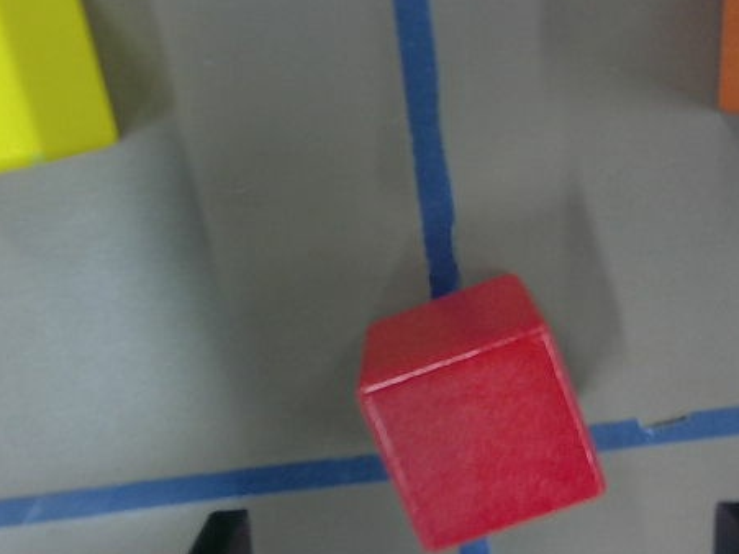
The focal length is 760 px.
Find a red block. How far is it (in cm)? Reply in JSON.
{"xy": [466, 394], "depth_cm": 18.8}
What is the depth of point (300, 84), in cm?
21.1
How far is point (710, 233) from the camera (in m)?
0.223
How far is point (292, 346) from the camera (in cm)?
23.0
